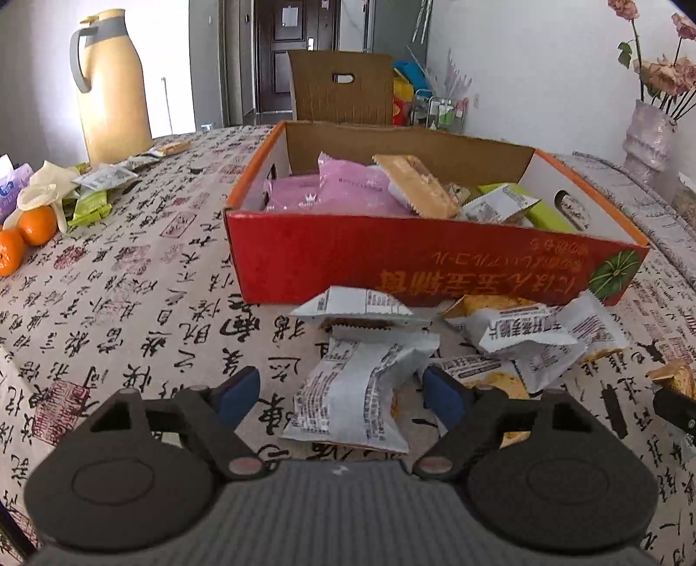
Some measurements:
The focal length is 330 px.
<question>From the viewpoint of this shot, is the red cardboard box located at column 391, row 265 under 8 cm away?
Options: Yes | No</question>
<answer>No</answer>
<question>From where this photo was taken, how far away is the yellow thermos jug located at column 113, row 87?
Options: 19.4 cm | 37.3 cm</question>
<answer>37.3 cm</answer>
<question>What depth would a depth sensor at the camera report for the spot at pixel column 147, row 264?
Options: 49.0 cm | 23.9 cm | 11.6 cm | 100.8 cm</question>
<answer>23.9 cm</answer>
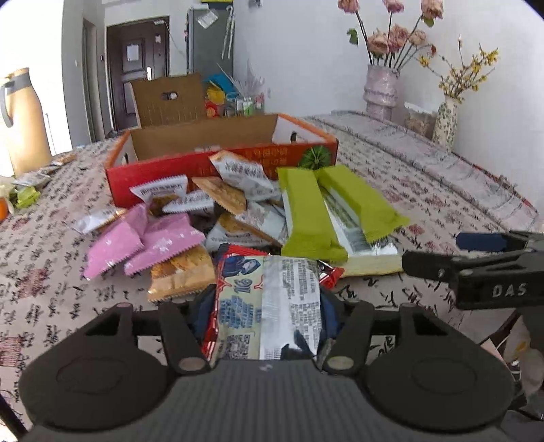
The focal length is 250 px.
<question>From the viewpoint of this shot, is the red-edged snack packet located at column 268, row 299 under 6.5 cm away?
Options: No | Yes</question>
<answer>No</answer>
<question>From where this photo was taken, how far away is the spot at pixel column 301, row 32?
Options: 246.7 cm | 65.5 cm | 127.2 cm</question>
<answer>127.2 cm</answer>
<question>What depth would a depth sensor at the camera report for the spot at pixel column 304, row 45?
Options: 130.1 cm | 47.8 cm | 214.6 cm | 78.9 cm</question>
<answer>130.1 cm</answer>
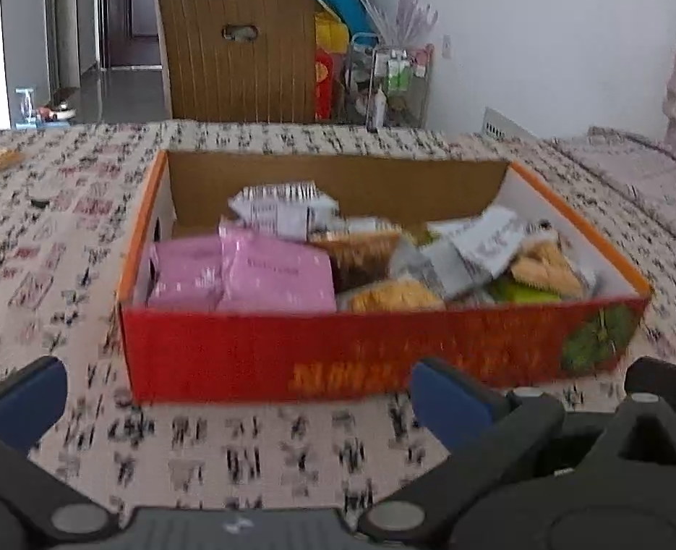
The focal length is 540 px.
<question>From the viewpoint of this shot, is the spot at pixel column 79, row 31 under 200 cm away?
Options: Yes | No</question>
<answer>No</answer>
<question>From where this photo was taken, how far away is the chair located at column 240, row 56?
Options: 234.7 cm | 82.6 cm | 165.7 cm | 117.0 cm</question>
<answer>117.0 cm</answer>
<question>What depth would a depth sensor at the camera report for the cardboard box located at column 381, row 352?
Options: 13.5 cm | 28.5 cm</question>
<answer>28.5 cm</answer>
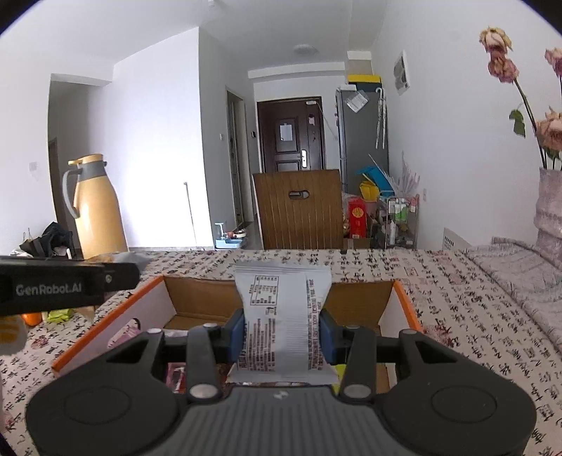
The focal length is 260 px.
<question>From the viewpoint of this shot, is the spot at pixel column 234, row 58 under 800 cm away?
Options: Yes | No</question>
<answer>Yes</answer>
<question>From where this photo was taken, how far away is the white packet located at column 284, row 315?
Options: 23.5 cm | 12.7 cm | 80.2 cm | 43.4 cm</question>
<answer>12.7 cm</answer>
<question>What depth would a depth sensor at the camera report for the open cardboard box located at column 351, row 297?
Options: 21.3 cm | 45.4 cm | 66.3 cm | 31.1 cm</question>
<answer>31.1 cm</answer>
